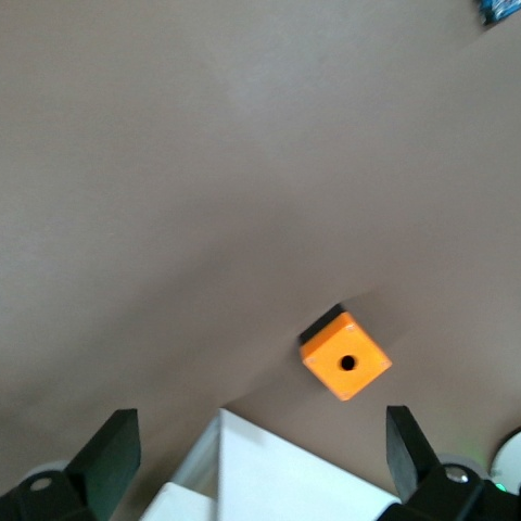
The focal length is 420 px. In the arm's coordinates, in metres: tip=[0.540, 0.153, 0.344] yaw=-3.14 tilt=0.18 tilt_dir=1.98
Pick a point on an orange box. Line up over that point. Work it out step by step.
Orange box: at (345, 361)
Going straight down, the gripper lands at: (257, 232)
Gap right in the picture ≈ 0.101 m
Gap up in the picture ≈ -0.151 m
Picture right, in the arm's axes = (cos(yaw), sin(yaw)) = (cos(-3.14), sin(-3.14)) = (-1.000, -0.002)
Picture up, in the arm's axes = (-sin(yaw), cos(yaw)) = (0.002, -1.000)
Move = gap right × picture right + gap up × picture up = 0.101 × (-1.000, -0.002) + (-0.151) × (0.002, -1.000) = (-0.101, 0.151) m
Target = tip + move = (0.540, 0.153) + (-0.101, 0.151) = (0.439, 0.304) m
Distance to move = √((-0.101)² + 0.151²) = 0.182 m
Lined up already (within 0.02 m)? 0.182 ≥ 0.02, so no
